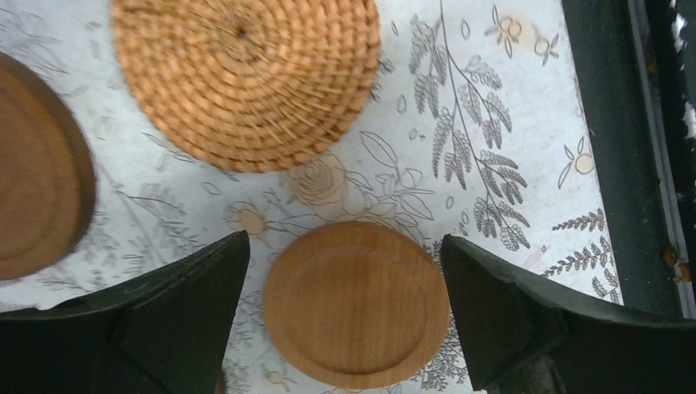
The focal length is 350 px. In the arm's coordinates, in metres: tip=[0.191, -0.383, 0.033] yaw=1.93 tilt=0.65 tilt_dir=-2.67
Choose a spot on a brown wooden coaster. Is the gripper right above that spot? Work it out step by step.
Brown wooden coaster: pixel (356, 303)
Going straight down, the gripper lands at: (346, 238)
Gap right in the image ≈ 0.004 m
Gap up in the image ≈ -0.034 m
Image right, in the arm's axes = (cos(yaw), sin(yaw)) = (cos(1.93), sin(1.93)) = (-0.352, 0.936)
Image up, in the arm's axes = (-sin(yaw), cos(yaw)) = (-0.936, -0.352)
Move = gap right × image right + gap up × image up = 0.004 × (-0.352, 0.936) + (-0.034) × (-0.936, -0.352) = (0.030, 0.016) m
Target = tip + move = (0.191, -0.383) + (0.030, 0.016) = (0.221, -0.367) m
Length of the move = √(0.030² + 0.016²) = 0.034 m
Lined up (within 0.02 m)? 0.034 ≥ 0.02, so no
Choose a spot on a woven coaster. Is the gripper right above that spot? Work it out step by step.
Woven coaster: pixel (249, 71)
Going straight down, the gripper lands at: (346, 238)
Gap right in the image ≈ -0.038 m
Gap up in the image ≈ 0.071 m
Image right, in the arm's axes = (cos(yaw), sin(yaw)) = (cos(1.93), sin(1.93)) = (-0.352, 0.936)
Image up, in the arm's axes = (-sin(yaw), cos(yaw)) = (-0.936, -0.352)
Move = gap right × image right + gap up × image up = -0.038 × (-0.352, 0.936) + 0.071 × (-0.936, -0.352) = (-0.053, -0.061) m
Target = tip + move = (0.191, -0.383) + (-0.053, -0.061) = (0.138, -0.444) m
Length of the move = √((-0.053)² + (-0.061)²) = 0.081 m
Lined up (within 0.02 m)? 0.081 ≥ 0.02, so no
